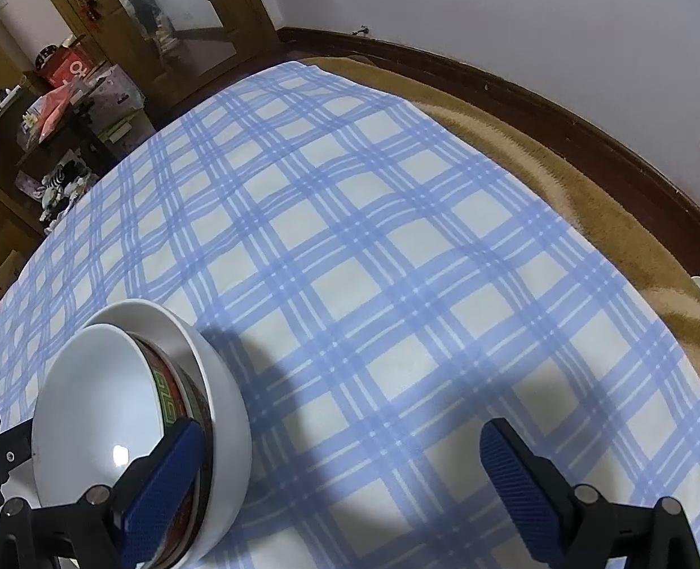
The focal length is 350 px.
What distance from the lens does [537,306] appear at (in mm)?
169

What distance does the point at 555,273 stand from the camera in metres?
0.176

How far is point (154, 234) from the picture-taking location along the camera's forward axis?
0.257m

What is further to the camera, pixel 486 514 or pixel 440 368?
pixel 440 368

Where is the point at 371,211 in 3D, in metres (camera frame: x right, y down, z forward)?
(0.014, -0.045, 0.213)

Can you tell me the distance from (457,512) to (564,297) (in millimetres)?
127

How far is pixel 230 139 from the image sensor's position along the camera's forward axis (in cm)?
30.0

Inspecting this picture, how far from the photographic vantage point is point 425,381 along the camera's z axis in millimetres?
154

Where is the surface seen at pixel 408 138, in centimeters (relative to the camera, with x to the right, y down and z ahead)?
(4.5, -11.5, 25.2)

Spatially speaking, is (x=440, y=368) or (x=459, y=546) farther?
(x=440, y=368)

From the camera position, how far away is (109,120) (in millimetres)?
1081

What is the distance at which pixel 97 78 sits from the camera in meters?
1.022

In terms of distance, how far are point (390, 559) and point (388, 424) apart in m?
0.063

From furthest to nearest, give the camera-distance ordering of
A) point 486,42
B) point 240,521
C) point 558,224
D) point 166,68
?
point 166,68 > point 486,42 > point 558,224 > point 240,521

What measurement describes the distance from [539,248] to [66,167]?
5.225 ft

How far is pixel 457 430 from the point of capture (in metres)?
0.138

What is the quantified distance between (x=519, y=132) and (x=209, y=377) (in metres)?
0.286

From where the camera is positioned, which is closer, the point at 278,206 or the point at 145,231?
the point at 278,206

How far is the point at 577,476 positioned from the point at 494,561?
2.10 inches

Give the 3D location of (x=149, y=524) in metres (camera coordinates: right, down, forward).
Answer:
(-0.049, 0.057, 0.059)

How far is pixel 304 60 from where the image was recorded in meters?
0.423

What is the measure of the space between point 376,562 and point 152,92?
206.5 cm

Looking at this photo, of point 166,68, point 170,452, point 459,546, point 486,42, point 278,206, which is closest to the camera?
point 170,452
